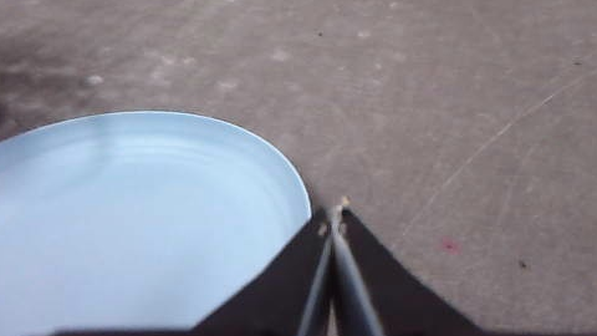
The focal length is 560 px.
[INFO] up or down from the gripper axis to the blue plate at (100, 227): down
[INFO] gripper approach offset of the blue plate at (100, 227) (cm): 14.1
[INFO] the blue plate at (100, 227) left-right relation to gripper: left
